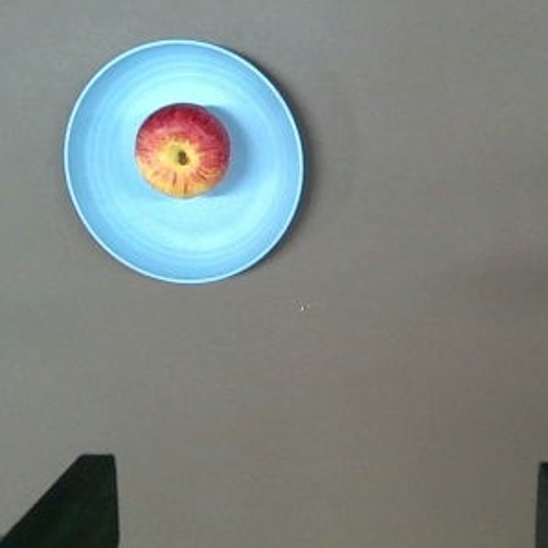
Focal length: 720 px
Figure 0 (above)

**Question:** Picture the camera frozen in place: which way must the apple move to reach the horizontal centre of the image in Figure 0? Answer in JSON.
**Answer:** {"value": "right"}

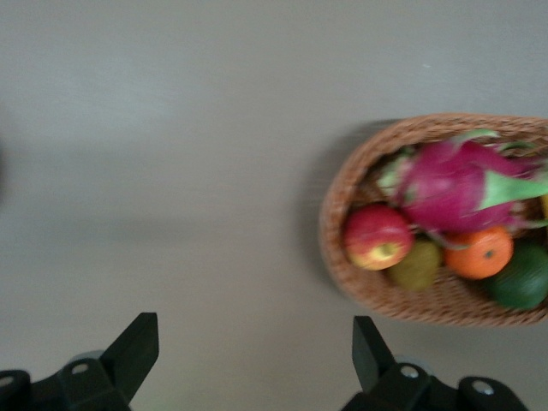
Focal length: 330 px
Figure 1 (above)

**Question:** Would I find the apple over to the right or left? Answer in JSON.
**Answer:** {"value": "right"}

